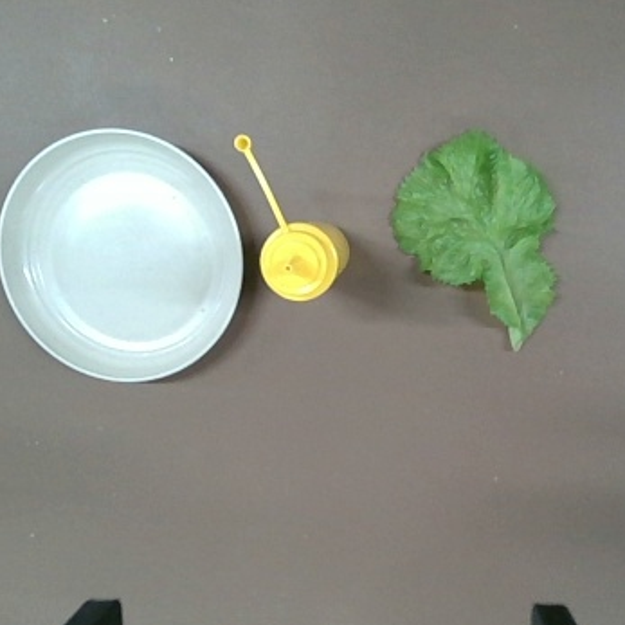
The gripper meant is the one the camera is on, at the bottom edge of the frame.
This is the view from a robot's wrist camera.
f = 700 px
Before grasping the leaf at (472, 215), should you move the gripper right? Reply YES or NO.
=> YES
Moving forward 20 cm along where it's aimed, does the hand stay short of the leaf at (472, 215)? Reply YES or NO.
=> YES
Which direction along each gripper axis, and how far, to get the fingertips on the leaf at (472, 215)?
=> right by 8.7 cm, up by 13.2 cm, forward by 39.3 cm
